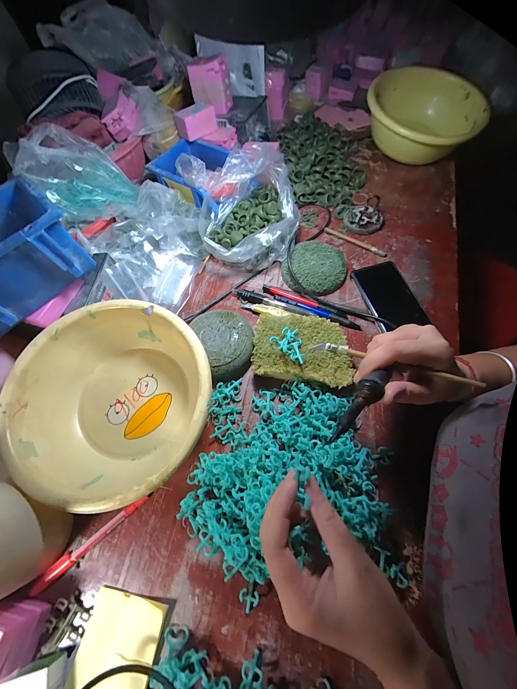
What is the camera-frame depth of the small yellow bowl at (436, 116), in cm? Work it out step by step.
Edges: (369, 110), (490, 110)
True size across the line of sight: about 24.8 cm
Size in the image = 490 - 369 = 121 px
Focal length: about 270 px
Distance from the camera = focal length * true size / size in the image = 270 * 24.8 / 121 = 55.3 cm
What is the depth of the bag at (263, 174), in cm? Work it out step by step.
Edges: (255, 142), (255, 271)
True size across the line of sight: about 22.2 cm
Size in the image = 271 - 142 = 129 px
Distance from the camera = focal length * true size / size in the image = 270 * 22.2 / 129 = 46.5 cm
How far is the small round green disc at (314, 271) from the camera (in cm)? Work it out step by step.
Edges: (281, 268), (347, 268)
True size across the line of sight: about 11.1 cm
Size in the image = 347 - 281 = 66 px
Distance from the camera = focal length * true size / size in the image = 270 * 11.1 / 66 = 45.4 cm
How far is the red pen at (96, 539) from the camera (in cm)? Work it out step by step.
Edges: (29, 593), (146, 496)
True size across the line of sight: about 17.2 cm
Size in the image = sqrt((146 - 29)^2 + (593 - 496)^2) = 152 px
Distance from the camera = focal length * true size / size in the image = 270 * 17.2 / 152 = 30.6 cm
